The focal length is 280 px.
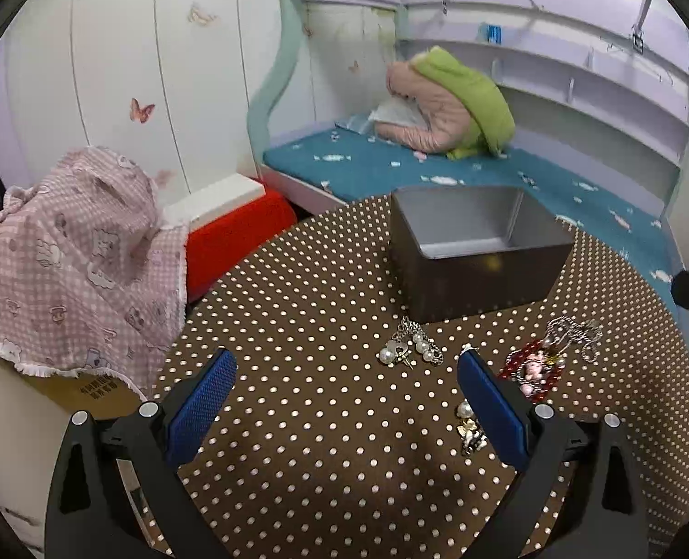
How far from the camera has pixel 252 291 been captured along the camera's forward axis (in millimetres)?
249

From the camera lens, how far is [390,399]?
17.0 cm

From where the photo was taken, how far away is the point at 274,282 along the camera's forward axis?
25.7 centimetres

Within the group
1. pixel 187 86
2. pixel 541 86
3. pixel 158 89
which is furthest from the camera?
pixel 541 86

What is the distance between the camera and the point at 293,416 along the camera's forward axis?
0.543 feet

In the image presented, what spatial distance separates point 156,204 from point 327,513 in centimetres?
109.3

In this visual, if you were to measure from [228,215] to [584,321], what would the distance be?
116.0cm

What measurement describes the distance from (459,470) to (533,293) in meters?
0.159

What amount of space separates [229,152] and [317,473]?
4.666 ft

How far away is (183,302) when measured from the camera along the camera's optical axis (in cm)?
88.6

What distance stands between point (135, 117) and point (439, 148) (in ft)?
4.529

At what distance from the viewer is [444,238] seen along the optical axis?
0.272 m

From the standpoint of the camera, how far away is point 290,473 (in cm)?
13.7

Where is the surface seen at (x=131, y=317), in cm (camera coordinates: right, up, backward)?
(-52.3, -9.8, -53.9)

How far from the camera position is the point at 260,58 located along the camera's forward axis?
1007 mm

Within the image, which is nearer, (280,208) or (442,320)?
(442,320)

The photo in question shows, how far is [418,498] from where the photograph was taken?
4.74 inches

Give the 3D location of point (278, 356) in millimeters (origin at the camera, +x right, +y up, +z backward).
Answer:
(-49, -58, -200)

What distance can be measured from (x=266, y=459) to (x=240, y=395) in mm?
51

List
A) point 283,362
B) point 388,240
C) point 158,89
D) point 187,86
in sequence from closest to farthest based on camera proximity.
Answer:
1. point 283,362
2. point 388,240
3. point 158,89
4. point 187,86

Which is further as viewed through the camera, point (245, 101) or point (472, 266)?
point (245, 101)

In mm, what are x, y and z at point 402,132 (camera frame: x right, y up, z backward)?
(285, 725, -1231)

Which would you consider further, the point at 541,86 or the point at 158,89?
the point at 541,86
